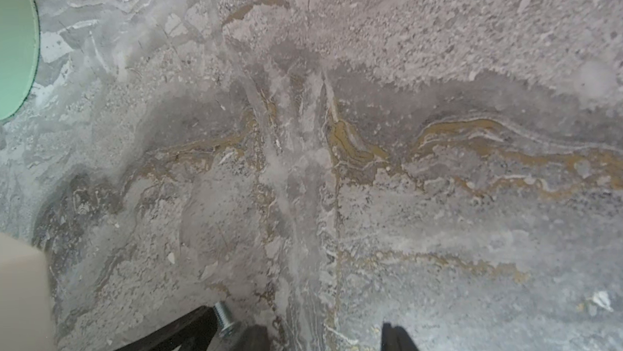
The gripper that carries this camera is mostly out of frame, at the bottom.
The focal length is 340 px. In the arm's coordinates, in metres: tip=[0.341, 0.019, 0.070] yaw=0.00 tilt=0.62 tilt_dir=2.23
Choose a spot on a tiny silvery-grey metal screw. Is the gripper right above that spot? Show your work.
Tiny silvery-grey metal screw: pixel (225, 320)
Going straight down, the gripper lands at: (384, 273)
Gap right in the image ≈ -0.085 m
Gap up in the image ≈ -0.035 m
Image right, in the arm's axes = (cos(yaw), sin(yaw)) = (cos(0.00), sin(0.00)) = (1.000, 0.000)
Image up, in the arm's axes = (-sin(yaw), cos(yaw)) = (0.000, 1.000)
Move = gap right × image right + gap up × image up = -0.085 × (1.000, 0.000) + (-0.035) × (0.000, 1.000) = (-0.085, -0.035) m
New position = tip + move = (0.341, 0.019) + (-0.085, -0.035) = (0.256, -0.016) m
Distance to move = √((-0.085)² + (-0.035)²) = 0.092 m
Lined up (within 0.02 m)? 0.092 ≥ 0.02, so no
